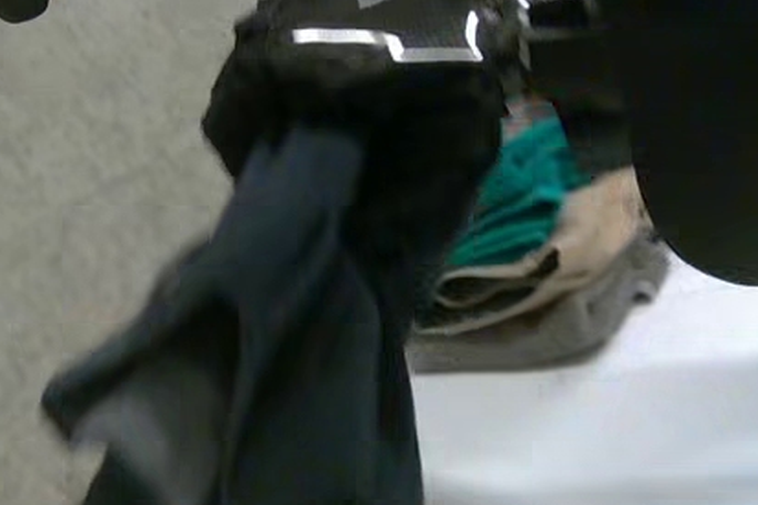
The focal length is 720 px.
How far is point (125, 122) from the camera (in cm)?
82.1
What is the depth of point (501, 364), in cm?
62.5
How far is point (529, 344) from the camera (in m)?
0.59
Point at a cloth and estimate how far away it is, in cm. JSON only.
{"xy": [564, 331], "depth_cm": 57.1}
